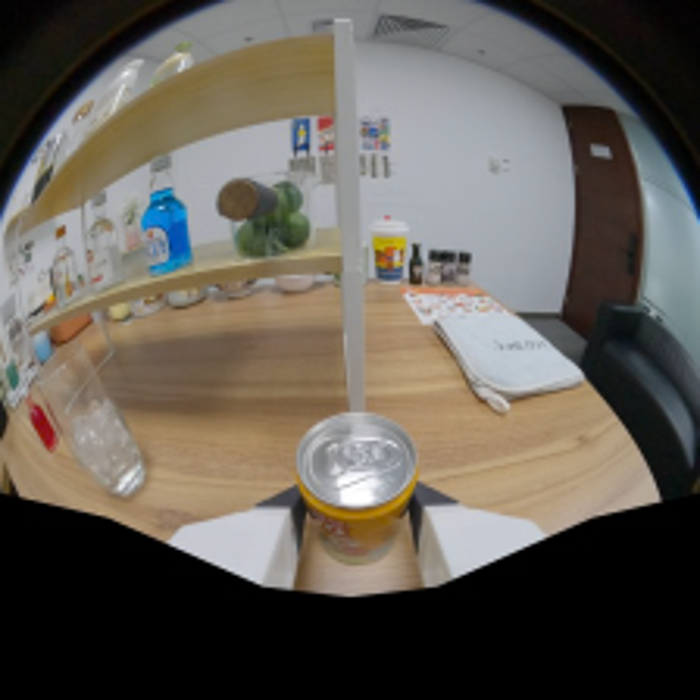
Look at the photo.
Which is nearer to us in this shot, the wooden counter seen at column 267, row 376 or the yellow drink can seen at column 357, row 498?
the yellow drink can
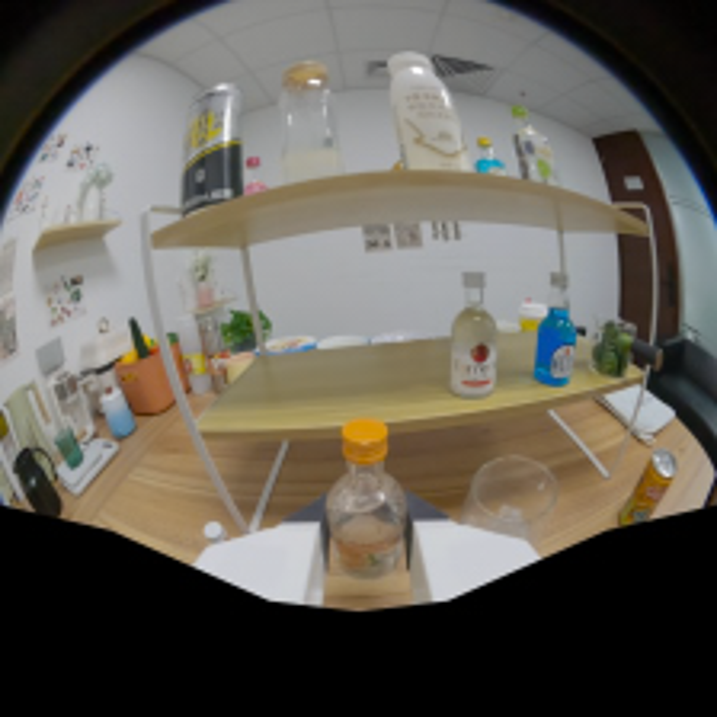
Which is nearer to us in this shot, the plant seen at column 244, row 328 or the blue bottle seen at column 555, row 340?
the blue bottle
